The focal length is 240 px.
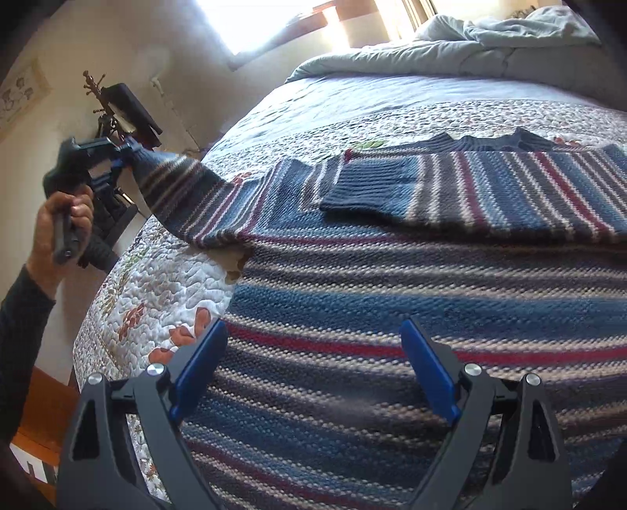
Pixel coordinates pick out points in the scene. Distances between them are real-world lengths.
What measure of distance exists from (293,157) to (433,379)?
0.455 m

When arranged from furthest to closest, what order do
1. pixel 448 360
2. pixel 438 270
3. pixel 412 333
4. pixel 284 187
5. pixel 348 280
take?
pixel 284 187 → pixel 348 280 → pixel 438 270 → pixel 412 333 → pixel 448 360

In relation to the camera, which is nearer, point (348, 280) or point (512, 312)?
point (512, 312)

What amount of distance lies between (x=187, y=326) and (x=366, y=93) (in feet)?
2.500

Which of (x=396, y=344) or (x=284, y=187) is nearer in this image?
(x=396, y=344)

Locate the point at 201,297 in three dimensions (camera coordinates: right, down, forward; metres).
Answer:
(-0.135, 0.047, 0.264)

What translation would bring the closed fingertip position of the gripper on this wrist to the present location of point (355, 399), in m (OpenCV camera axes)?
(0.022, 0.046, -0.007)

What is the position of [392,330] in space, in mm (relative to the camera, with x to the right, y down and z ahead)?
(49, 45, 142)

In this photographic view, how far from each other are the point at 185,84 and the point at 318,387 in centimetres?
279.3

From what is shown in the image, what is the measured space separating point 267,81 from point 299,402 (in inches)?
89.24

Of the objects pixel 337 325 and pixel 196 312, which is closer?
pixel 337 325

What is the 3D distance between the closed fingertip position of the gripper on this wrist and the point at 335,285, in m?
0.059

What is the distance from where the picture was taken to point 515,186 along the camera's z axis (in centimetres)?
15.9

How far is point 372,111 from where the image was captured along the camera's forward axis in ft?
1.626

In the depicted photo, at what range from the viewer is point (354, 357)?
0.139m

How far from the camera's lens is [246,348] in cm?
18.1

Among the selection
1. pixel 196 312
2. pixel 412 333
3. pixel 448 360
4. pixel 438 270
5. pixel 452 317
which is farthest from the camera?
pixel 196 312

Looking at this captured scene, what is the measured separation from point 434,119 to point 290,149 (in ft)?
1.006

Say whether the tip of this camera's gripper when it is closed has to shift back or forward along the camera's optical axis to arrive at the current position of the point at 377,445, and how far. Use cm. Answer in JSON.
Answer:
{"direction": "back", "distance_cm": 2.9}

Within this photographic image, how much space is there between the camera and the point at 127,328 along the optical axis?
11.41 inches

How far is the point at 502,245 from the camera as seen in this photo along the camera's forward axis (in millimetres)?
140

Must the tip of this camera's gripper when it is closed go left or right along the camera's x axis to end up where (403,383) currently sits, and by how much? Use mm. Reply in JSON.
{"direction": "right", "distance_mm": 48}

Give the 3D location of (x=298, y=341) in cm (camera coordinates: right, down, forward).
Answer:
(-1.2, 6.0, 16.6)

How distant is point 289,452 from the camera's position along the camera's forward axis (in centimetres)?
11.7

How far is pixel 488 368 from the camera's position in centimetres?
9.4

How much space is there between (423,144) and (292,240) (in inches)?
8.66

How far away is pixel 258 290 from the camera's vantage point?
21.3 centimetres
